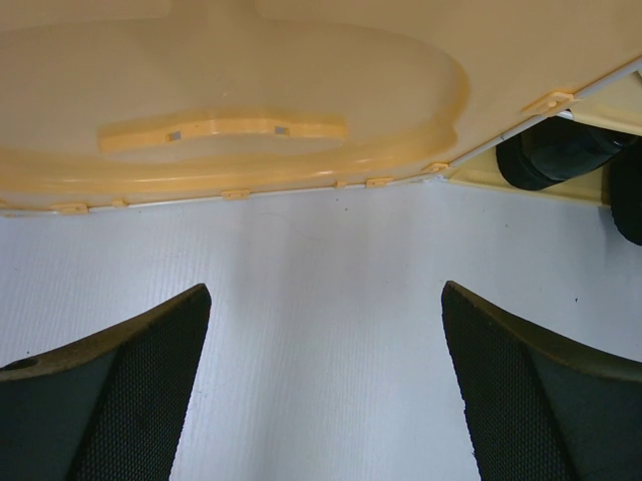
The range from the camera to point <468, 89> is 18.5 cm.
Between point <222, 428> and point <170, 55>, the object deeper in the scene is point <222, 428>.
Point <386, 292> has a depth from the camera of 36.3 cm.
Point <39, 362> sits 8.1 cm from the camera.
